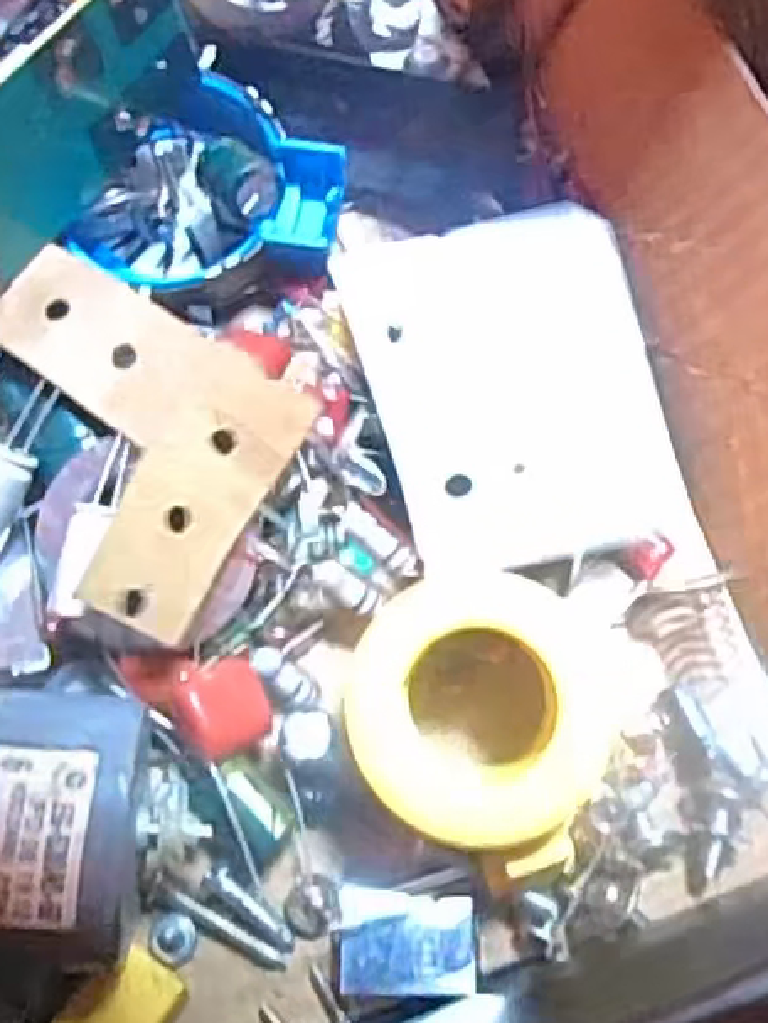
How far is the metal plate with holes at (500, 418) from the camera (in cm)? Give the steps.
Endpoints: (561, 204), (679, 587)
True size ~ 6.0 cm
Size in the image = sqrt((679 - 561)**2 + (587 - 204)**2) = 401 px
Focal length ~ 1120 px
Depth = focal length * true size / size in the image = 1120 * 6.0 / 401 = 16.8 cm
